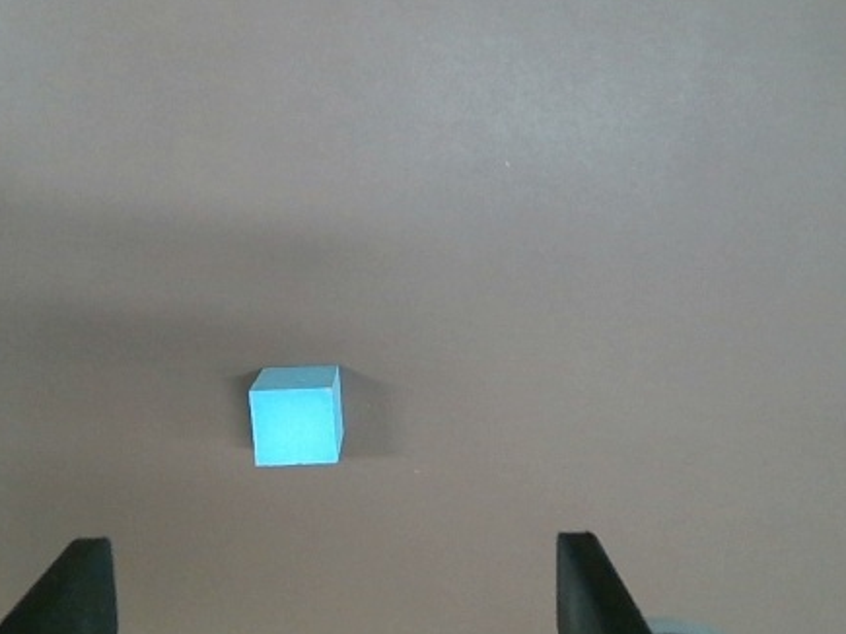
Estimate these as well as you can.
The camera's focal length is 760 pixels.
Input: distance camera the light-blue cube at (294, 401)
Measure in mm. A rough figure will do. Answer in a sentence.
Output: The picture puts the light-blue cube at (294, 401) at a depth of 545 mm.
Input: Tell me how wide the light-blue cube at (294, 401) is. Measure in mm. A rough figure will do. Answer in a sentence.
Output: The breadth of the light-blue cube at (294, 401) is about 65 mm.
